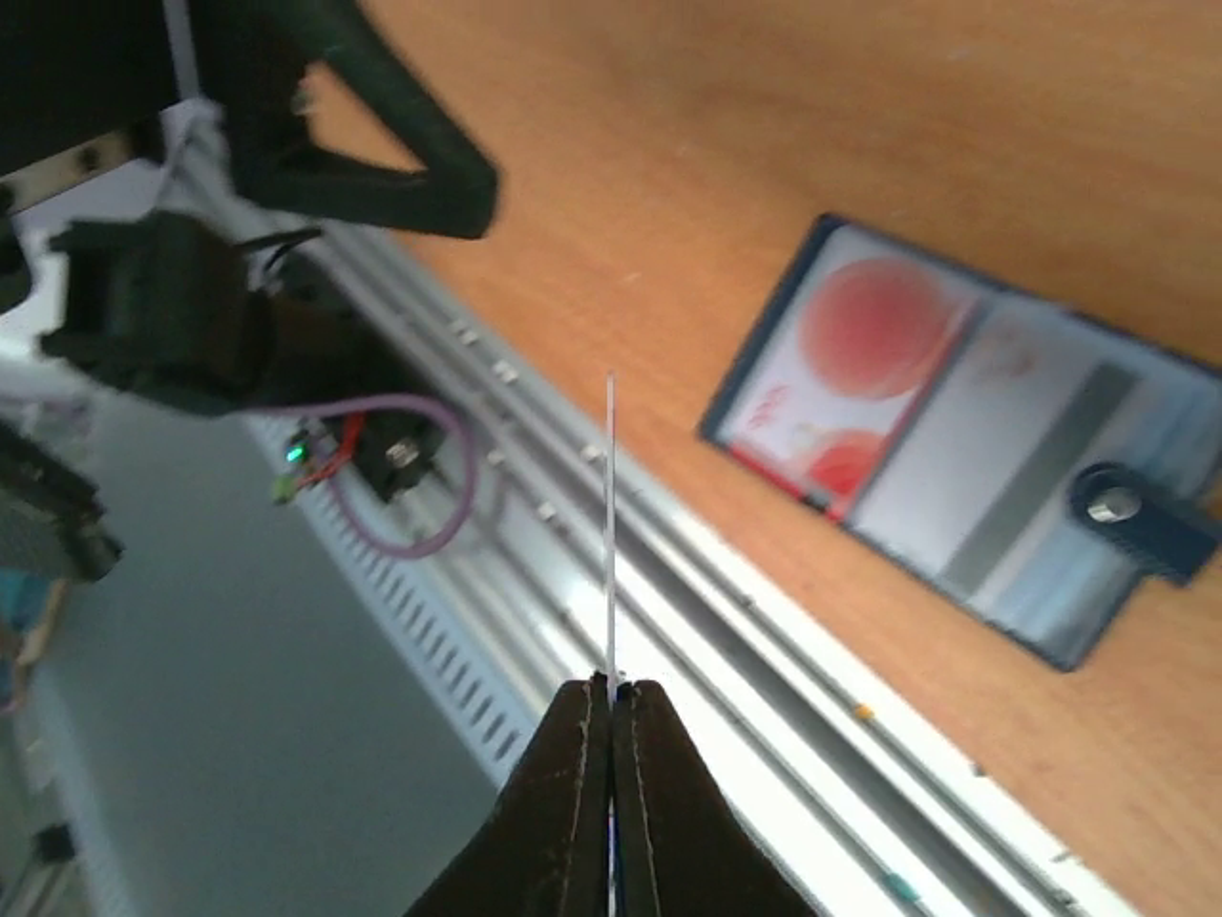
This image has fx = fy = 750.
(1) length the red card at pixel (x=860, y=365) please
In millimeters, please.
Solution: Physically, the red card at pixel (x=860, y=365) is about 94 millimeters in length.
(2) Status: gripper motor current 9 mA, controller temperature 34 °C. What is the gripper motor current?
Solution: 9 mA
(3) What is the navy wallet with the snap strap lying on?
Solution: It is lying on the orange-brown wooden surface.
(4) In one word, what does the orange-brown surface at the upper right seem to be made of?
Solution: Wood
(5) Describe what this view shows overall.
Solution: A dark, pointed gripper reaches in from the bottom edge over a tilted view of a wooden surface. A dark blue wallet with clear windows lies on the wood, and a silver metal rail runs diagonally beside it. Black equipment with a pink cable and a small green light is on the left.
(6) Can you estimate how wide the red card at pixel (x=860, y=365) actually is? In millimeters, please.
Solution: In reality, the red card at pixel (x=860, y=365) is 60 millimeters wide.
